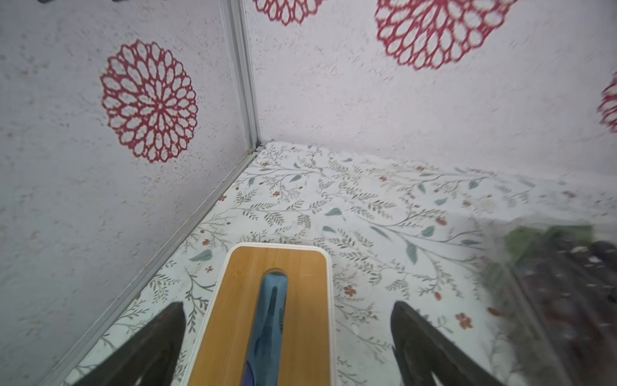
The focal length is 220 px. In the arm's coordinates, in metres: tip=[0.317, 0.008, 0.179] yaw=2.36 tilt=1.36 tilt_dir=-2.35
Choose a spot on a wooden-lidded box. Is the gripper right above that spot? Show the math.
Wooden-lidded box: at (274, 311)
Spot straight below the gripper: (299, 381)
Gap right in the image ≈ -0.023 m
Gap up in the image ≈ 0.050 m
Image right, in the arm's axes = (cos(yaw), sin(yaw)) = (cos(2.36), sin(2.36)) = (-0.710, 0.704)
Image up, in the arm's axes = (-sin(yaw), cos(yaw)) = (-0.704, -0.710)
Move = gap right × image right + gap up × image up = -0.023 × (-0.710, 0.704) + 0.050 × (-0.704, -0.710) = (-0.019, -0.052) m
New position = tip + move = (0.317, 0.008) + (-0.019, -0.052) = (0.298, -0.044) m
Distance to move = √((-0.019)² + (-0.052)²) = 0.055 m
Lined up (within 0.02 m)? 0.055 ≥ 0.02, so no
